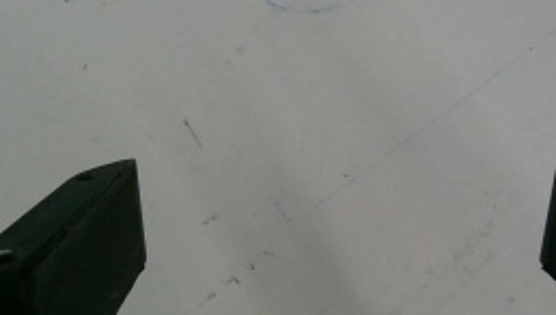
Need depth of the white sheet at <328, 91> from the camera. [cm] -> 21.7 cm.
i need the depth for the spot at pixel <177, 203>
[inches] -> 8.1 in.
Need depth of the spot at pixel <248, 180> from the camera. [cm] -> 20.7 cm.
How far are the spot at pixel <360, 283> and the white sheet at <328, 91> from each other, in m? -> 0.087 m.
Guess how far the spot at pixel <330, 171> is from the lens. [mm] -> 208 mm.
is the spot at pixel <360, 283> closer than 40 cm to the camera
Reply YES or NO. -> YES.
